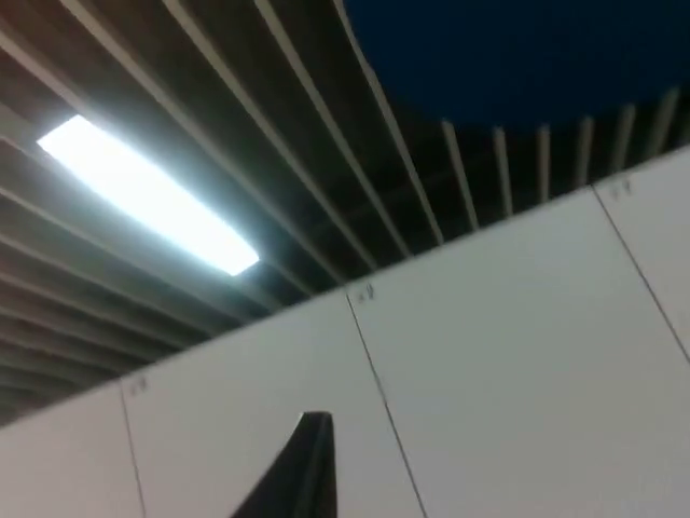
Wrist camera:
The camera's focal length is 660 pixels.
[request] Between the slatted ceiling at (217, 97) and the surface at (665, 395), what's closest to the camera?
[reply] surface at (665, 395)
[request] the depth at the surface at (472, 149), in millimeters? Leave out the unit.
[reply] 3206
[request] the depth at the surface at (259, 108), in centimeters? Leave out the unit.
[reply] 244.7
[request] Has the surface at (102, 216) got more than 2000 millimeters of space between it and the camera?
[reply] yep
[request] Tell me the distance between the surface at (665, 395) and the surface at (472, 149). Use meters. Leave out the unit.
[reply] 2.488
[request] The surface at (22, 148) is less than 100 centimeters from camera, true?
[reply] nope
